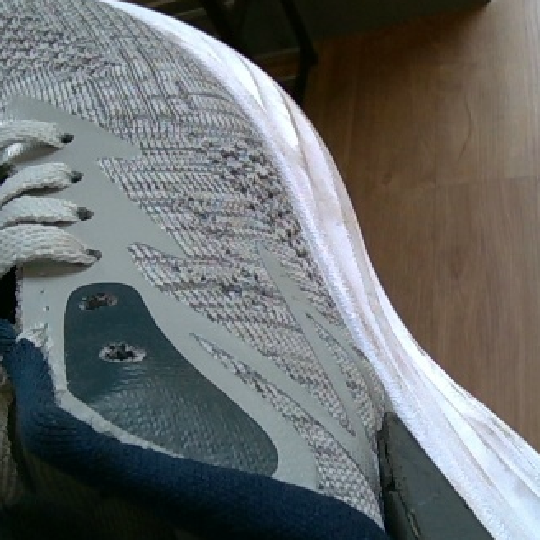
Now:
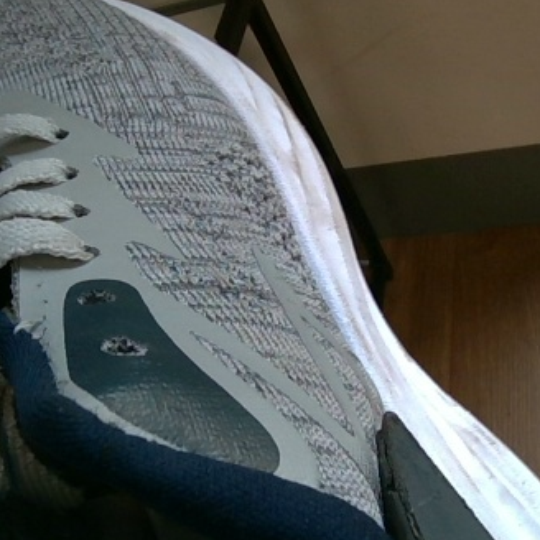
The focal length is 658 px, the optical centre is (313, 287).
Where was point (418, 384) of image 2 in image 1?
moved
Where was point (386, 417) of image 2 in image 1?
on the gripper
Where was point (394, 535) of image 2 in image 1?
on the gripper
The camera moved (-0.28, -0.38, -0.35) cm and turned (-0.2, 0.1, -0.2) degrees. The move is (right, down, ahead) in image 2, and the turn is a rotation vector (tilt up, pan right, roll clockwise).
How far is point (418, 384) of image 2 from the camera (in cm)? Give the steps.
Same point in image 1: it moved, so can't triangulate
Depth by eye ≈ 13.4 cm
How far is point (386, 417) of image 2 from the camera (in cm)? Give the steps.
Same point in image 1: it moves with the camera, so can't triangulate
Depth by eye ≈ 9.2 cm
